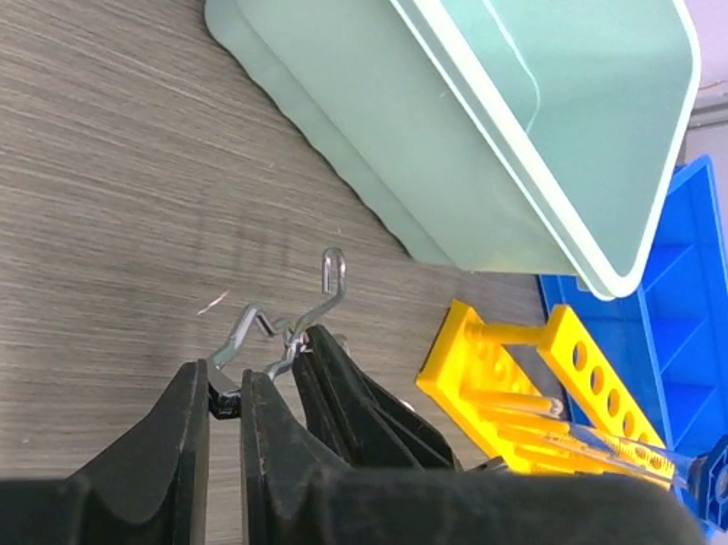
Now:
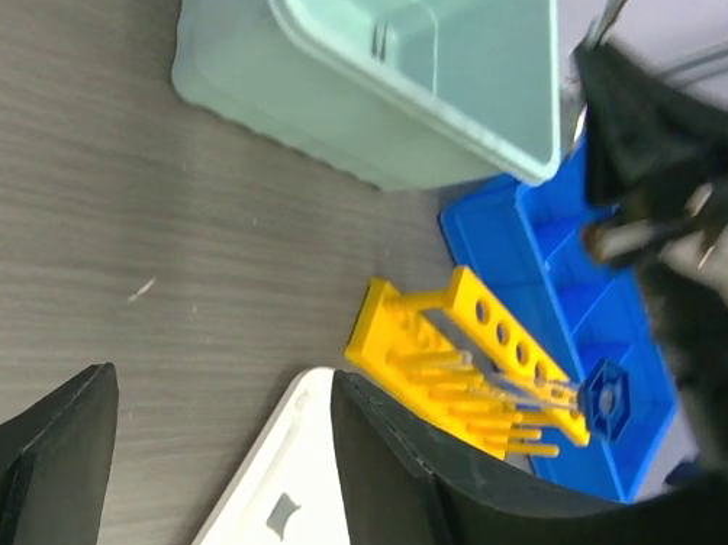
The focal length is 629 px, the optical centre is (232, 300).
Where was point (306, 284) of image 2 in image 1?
[385, 304]
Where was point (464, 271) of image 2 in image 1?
[566, 311]
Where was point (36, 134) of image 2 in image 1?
[114, 118]
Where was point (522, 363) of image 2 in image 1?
[612, 413]
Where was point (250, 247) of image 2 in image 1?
[331, 259]
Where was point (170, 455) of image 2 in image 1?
[225, 487]
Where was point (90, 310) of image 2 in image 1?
[156, 324]
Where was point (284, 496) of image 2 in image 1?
hidden
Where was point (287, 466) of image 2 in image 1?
hidden
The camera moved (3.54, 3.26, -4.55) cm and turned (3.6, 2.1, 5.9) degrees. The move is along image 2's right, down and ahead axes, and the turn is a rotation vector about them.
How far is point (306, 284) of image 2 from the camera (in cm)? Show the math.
Same point in image 1: (385, 304)
Lens distortion: small
Corrected for the turn = (385, 304) rotated by (-3.6, -2.1, -5.9) degrees = (363, 329)
Shift in x = 363 - 306 = 57 px
Pixels from centre = 363 - 232 = 131 px
Depth = (focal length · move right - pixels from centre · move ahead) / shift = (629 · 3.54 - 131 · (-4.55)) / 57 = (2226.66 - (-596.05)) / 57 = 2822.71 / 57 = 49.5 cm
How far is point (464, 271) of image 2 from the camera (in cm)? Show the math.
Same point in image 1: (566, 311)
Lens distortion: small
Corrected for the turn = (566, 311) rotated by (-3.6, -2.1, -5.9) degrees = (539, 317)
Shift in x = 539 - 464 = 75 px
Pixels from centre = 539 - 232 = 307 px
Depth = (focal length · move right - pixels from centre · move ahead) / shift = (629 · 3.54 - 307 · (-4.55)) / 75 = (2226.66 - (-1396.85)) / 75 = 3623.51 / 75 = 48.3 cm
